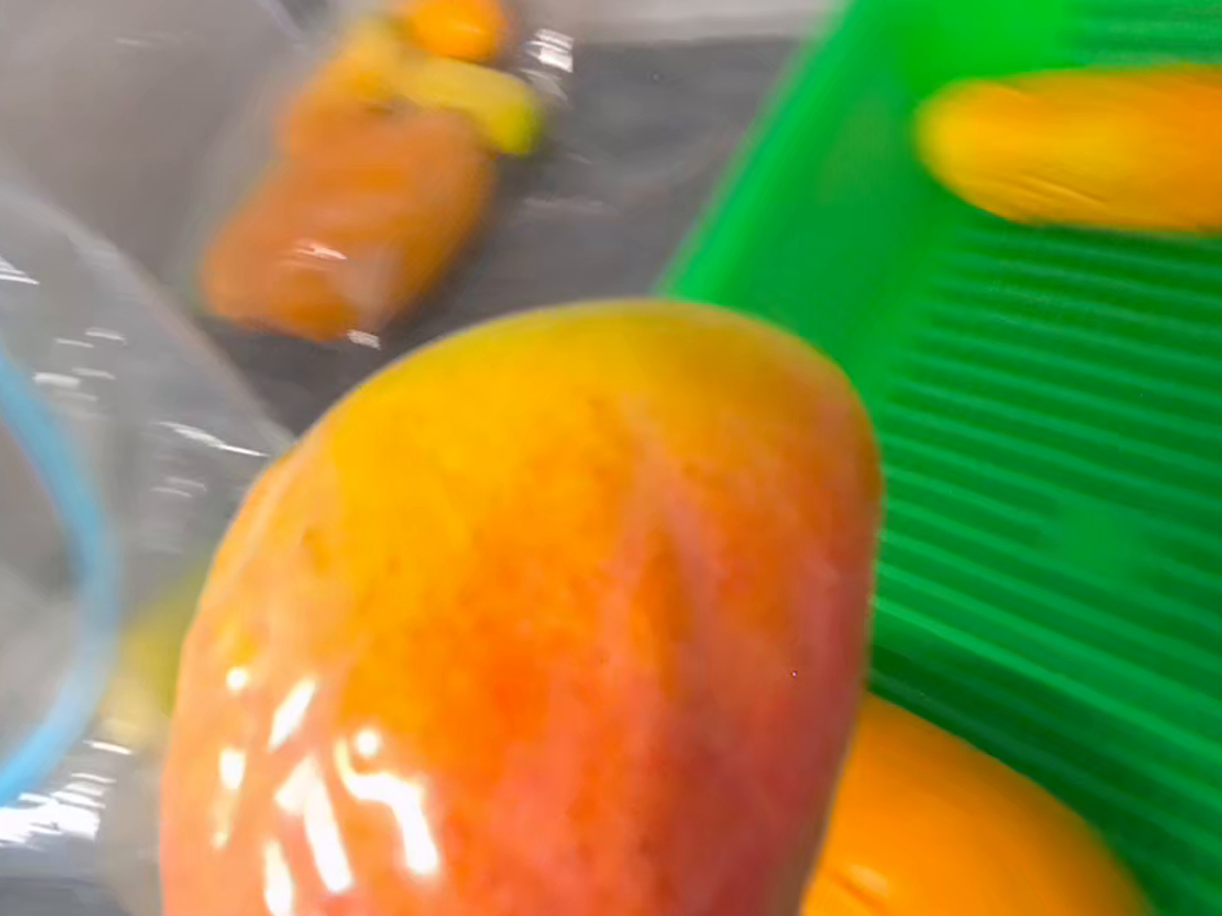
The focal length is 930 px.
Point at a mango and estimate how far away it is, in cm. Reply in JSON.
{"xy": [502, 733], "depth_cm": 5.7}
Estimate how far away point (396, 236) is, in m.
0.479
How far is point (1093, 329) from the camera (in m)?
0.324
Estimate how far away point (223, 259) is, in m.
0.513
